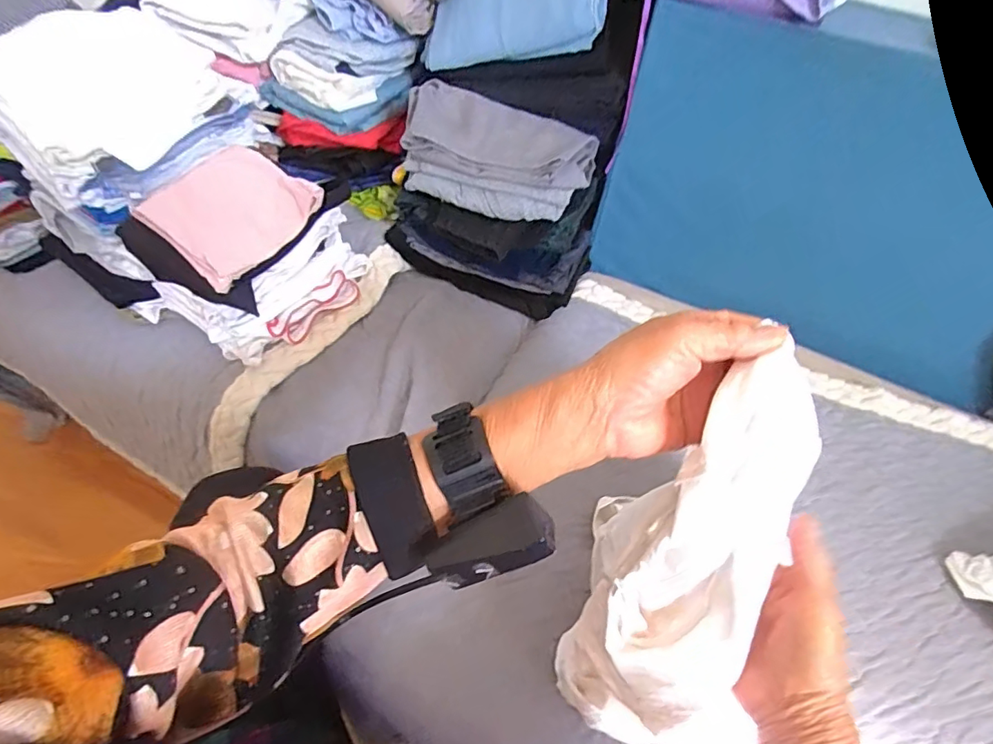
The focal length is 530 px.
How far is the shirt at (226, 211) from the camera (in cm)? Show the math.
Edge pixels: (315, 184), (215, 294)
Real span ≈ 17.6 cm
Apparent span = √((315 − 215)² + (294 − 184)²) = 149 px
Distance from the camera = focal length × real span ÷ apparent span = 530 × 17.6 ÷ 149 = 62.6 cm
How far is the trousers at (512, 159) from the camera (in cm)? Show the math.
Edge pixels: (406, 112), (592, 179)
Real span ≈ 25.5 cm
Apparent span = √((592 − 406)² + (179 − 112)²) = 198 px
Distance from the camera = focal length × real span ÷ apparent span = 530 × 25.5 ÷ 198 = 68.3 cm
